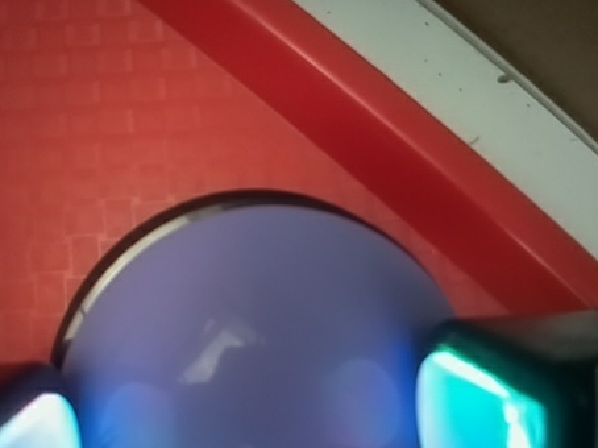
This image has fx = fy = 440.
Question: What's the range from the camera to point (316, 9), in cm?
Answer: 12.4

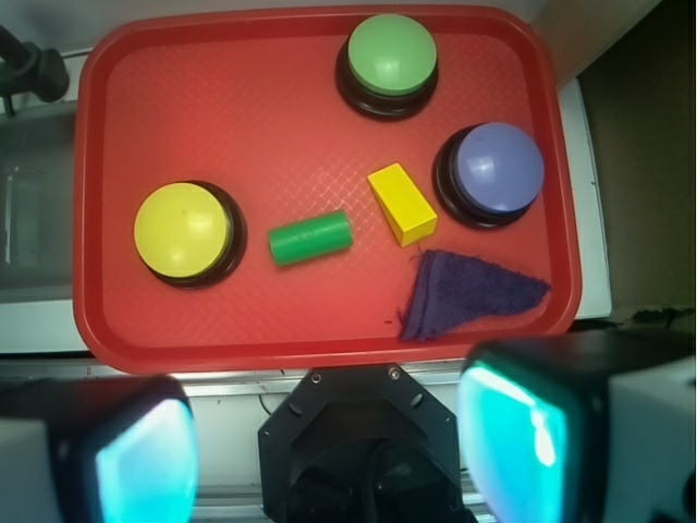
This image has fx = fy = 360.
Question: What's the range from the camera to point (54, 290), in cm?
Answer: 29.6

